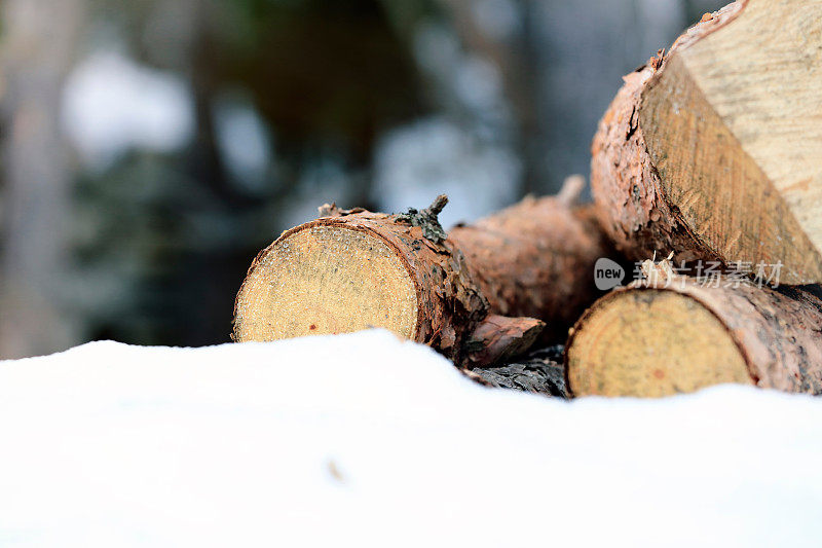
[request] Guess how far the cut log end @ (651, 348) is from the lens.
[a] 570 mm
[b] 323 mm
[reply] [a] 570 mm
